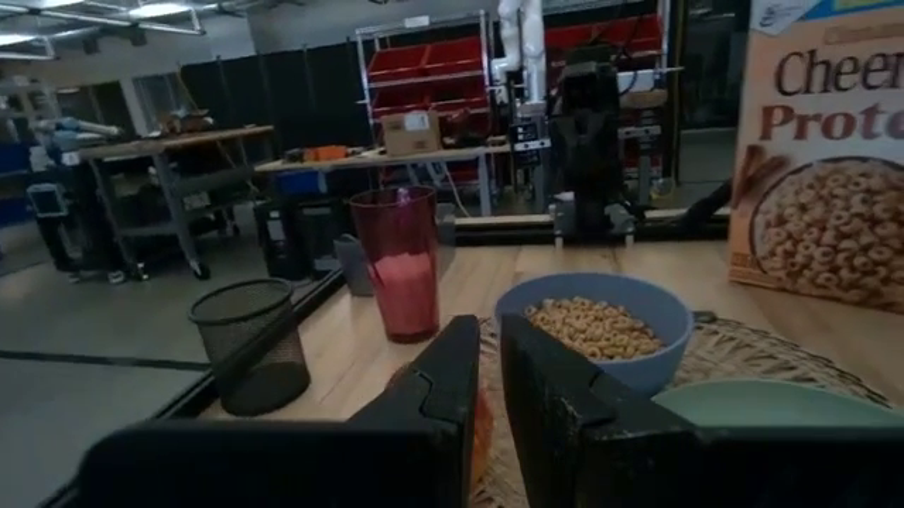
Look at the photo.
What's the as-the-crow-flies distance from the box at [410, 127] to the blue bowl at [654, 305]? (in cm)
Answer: Looks like 269.9 centimeters.
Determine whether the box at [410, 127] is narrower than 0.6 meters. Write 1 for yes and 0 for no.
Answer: 1
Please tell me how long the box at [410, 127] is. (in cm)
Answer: It's about 36.9 centimeters long.
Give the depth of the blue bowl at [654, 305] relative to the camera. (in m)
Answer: I'd say 0.387 meters.
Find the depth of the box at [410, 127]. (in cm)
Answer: It's about 290.2 centimeters away.
